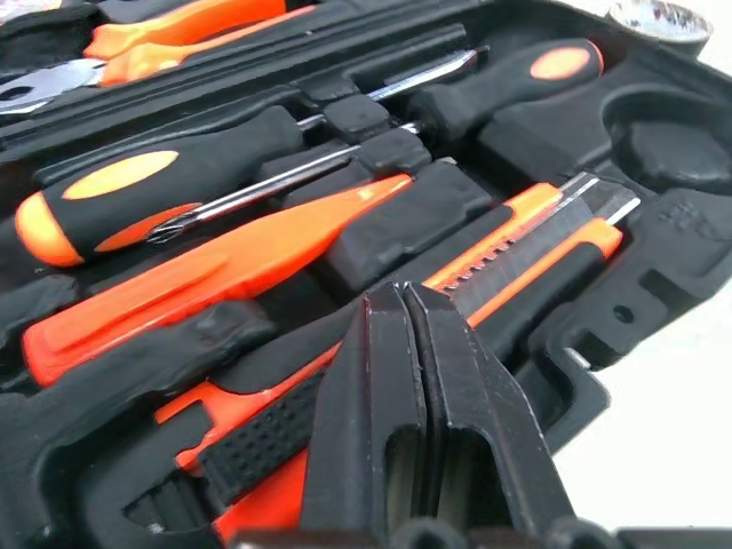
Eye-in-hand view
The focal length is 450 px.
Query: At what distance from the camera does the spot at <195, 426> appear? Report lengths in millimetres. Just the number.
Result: 88
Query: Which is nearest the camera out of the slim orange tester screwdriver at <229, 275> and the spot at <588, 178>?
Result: slim orange tester screwdriver at <229, 275>
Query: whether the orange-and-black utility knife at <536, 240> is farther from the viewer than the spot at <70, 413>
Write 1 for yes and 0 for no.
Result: 1
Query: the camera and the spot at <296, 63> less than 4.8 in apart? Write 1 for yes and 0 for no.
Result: 0
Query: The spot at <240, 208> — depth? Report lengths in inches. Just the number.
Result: 5.0
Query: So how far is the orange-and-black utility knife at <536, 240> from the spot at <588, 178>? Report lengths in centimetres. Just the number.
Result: 3.3
